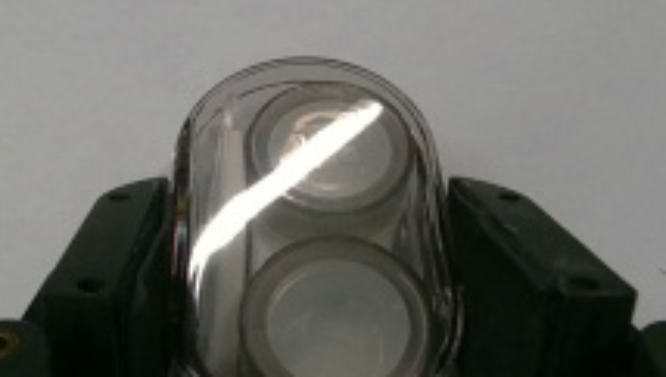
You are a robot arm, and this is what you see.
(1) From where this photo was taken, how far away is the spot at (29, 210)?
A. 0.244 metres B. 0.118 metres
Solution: B
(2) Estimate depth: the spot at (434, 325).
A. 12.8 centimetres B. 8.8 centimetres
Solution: B
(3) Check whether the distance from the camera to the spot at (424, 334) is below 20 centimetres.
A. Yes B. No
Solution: A
